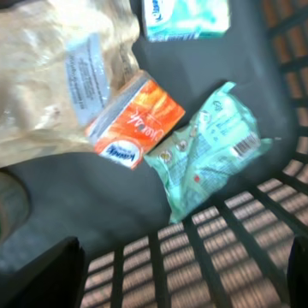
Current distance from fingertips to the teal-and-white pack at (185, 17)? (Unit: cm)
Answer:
21.3
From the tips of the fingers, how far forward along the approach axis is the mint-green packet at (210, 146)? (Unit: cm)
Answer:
16.8
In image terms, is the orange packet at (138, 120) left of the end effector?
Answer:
yes
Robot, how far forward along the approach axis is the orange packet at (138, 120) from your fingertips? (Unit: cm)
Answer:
15.1
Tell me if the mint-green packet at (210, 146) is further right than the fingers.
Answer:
yes
